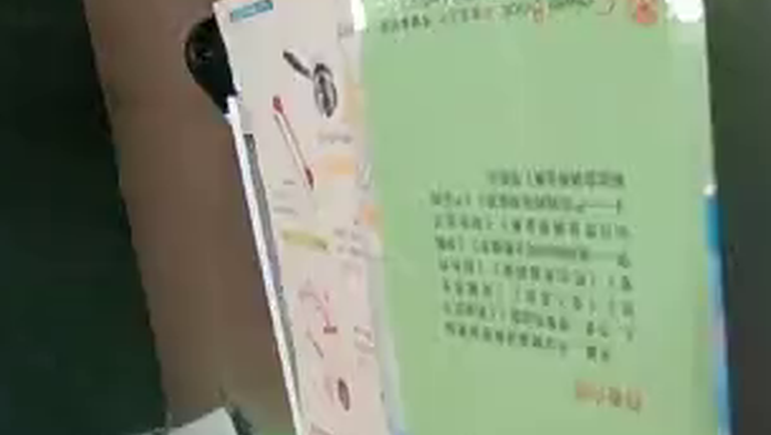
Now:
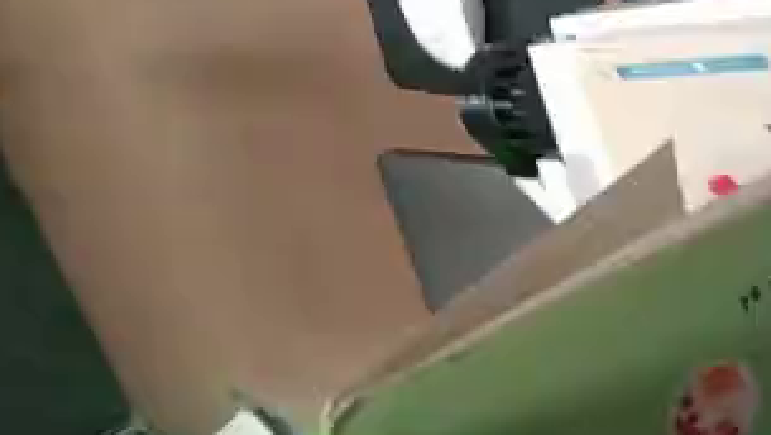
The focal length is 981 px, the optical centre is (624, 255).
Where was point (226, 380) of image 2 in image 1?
[219, 380]
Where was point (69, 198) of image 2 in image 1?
[149, 206]
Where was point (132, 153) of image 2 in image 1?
[183, 164]
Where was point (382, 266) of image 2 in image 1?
hidden
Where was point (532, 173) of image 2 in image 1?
[226, 109]
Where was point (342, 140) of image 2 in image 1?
hidden
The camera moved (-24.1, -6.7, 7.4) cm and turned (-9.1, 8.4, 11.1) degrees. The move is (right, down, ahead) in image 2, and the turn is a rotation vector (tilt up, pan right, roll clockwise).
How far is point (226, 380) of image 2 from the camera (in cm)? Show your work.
Match in image 1: (219, 380)
Lens distortion: small
Without the rotation = (219, 380) rotated by (9.1, -8.4, -11.1) degrees = (66, 322)
Disparity in x = 66 - 226 = -160 px
Pixels from centre = 66 - 624 = -558 px
Depth = (focal length × move right - pixels from centre × move ahead) / disparity = (981 × (-24.1) - (-558) × 7.4) / (-160) = (-23642.1 - (-4129.2)) / (-160) = -19512.9 / (-160) = 122.0 cm
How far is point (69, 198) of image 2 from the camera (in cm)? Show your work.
Match in image 1: (149, 206)
Lens distortion: small
Without the rotation = (149, 206) rotated by (9.1, -8.4, -11.1) degrees = (-68, 154)
Disparity in x = -68 - 69 = -137 px
Pixels from centre = -68 - 624 = -692 px
Depth = (focal length × move right - pixels from centre × move ahead) / disparity = (981 × (-24.1) - (-692) × 7.4) / (-137) = (-23642.1 - (-5120.8)) / (-137) = -18521.3 / (-137) = 135.2 cm
